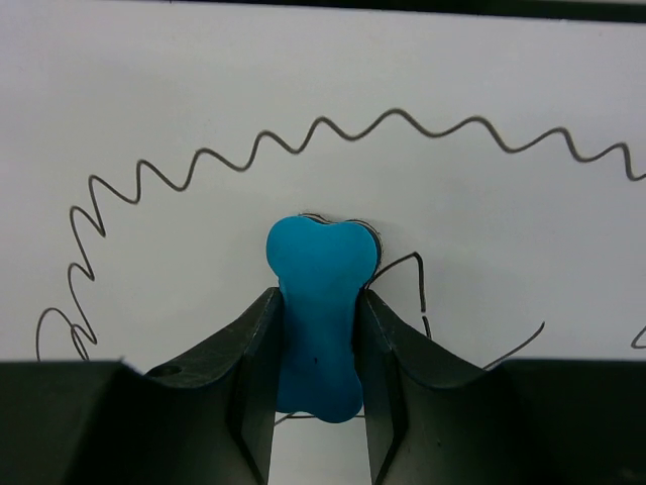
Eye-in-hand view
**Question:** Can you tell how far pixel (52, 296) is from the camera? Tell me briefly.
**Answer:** Roughly 19.0 cm.

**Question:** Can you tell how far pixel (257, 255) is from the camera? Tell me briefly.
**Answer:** Roughly 16.9 cm.

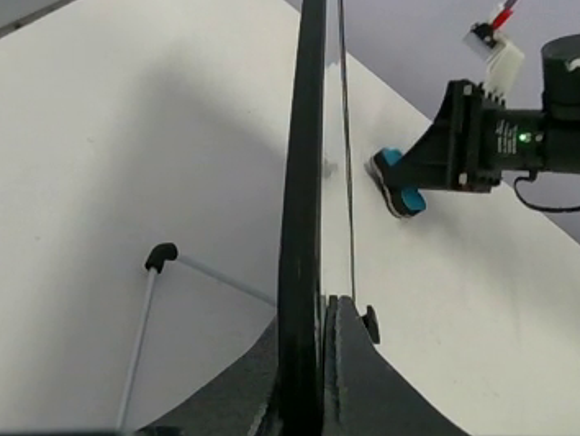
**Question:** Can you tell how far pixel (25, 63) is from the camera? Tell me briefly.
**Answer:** Roughly 45.8 cm.

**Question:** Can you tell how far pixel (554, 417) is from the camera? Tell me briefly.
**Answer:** Roughly 57.4 cm.

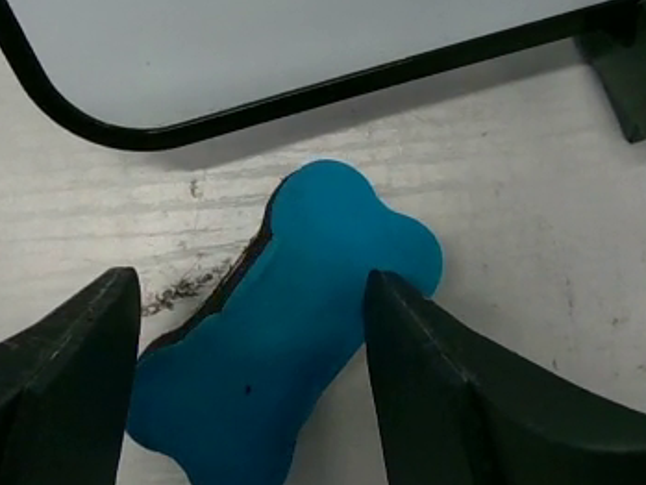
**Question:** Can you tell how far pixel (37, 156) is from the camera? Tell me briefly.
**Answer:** Roughly 17.7 cm.

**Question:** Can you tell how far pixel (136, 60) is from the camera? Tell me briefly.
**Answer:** Roughly 13.9 cm.

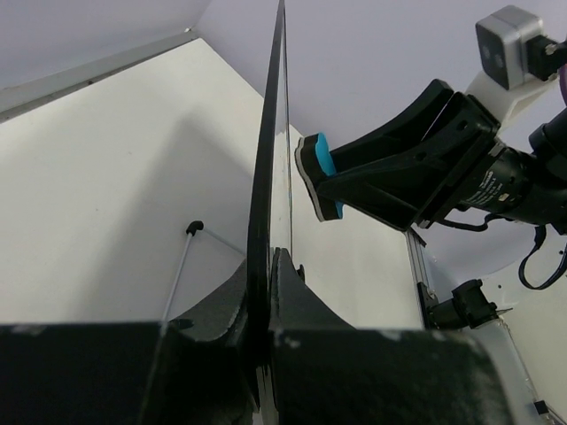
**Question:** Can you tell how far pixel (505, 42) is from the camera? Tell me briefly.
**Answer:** Roughly 21.0 cm.

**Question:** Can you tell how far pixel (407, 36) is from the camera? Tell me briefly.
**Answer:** Roughly 70.8 cm.

